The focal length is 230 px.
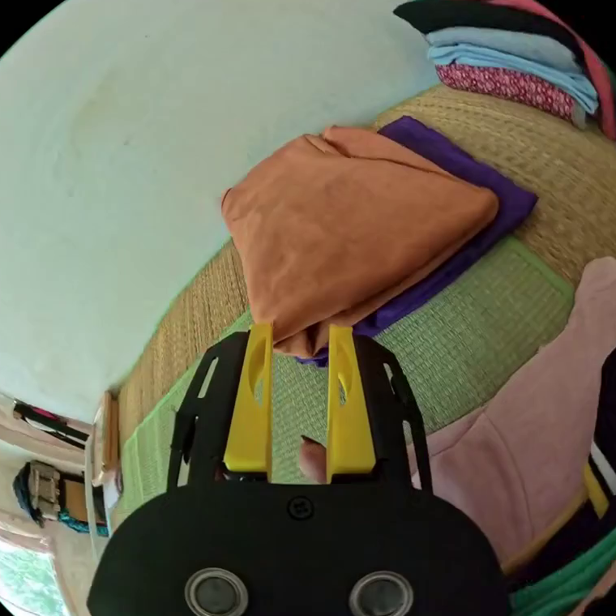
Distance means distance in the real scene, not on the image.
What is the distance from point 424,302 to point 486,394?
115mm

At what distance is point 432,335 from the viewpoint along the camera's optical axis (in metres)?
0.215

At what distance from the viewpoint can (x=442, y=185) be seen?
0.241 m

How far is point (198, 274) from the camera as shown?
0.611 metres

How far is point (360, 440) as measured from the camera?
62 millimetres

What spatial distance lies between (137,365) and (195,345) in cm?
44.8

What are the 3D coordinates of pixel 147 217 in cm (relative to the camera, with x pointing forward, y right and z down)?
(46.0, -39.0, -23.3)

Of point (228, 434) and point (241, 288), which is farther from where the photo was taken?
point (241, 288)

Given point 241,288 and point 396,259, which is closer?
point 396,259

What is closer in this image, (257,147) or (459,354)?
(459,354)

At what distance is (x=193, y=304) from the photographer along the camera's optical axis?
1.787 ft

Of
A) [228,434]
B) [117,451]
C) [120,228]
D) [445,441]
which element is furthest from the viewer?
[117,451]

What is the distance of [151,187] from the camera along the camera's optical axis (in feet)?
1.378

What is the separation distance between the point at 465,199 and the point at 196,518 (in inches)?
13.10

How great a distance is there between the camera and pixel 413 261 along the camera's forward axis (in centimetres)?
22.9

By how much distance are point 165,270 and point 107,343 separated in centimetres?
37.3

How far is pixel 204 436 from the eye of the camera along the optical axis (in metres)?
0.061

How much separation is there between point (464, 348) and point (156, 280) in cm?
70.9

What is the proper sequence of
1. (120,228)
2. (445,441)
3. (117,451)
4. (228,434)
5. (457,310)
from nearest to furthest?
1. (228,434)
2. (445,441)
3. (457,310)
4. (120,228)
5. (117,451)

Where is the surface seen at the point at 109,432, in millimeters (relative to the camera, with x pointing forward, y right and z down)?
(578, -762, 451)

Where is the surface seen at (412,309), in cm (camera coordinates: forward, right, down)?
(23.8, 11.6, 0.0)

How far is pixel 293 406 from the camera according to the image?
0.861ft

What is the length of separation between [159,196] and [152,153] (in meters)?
0.106
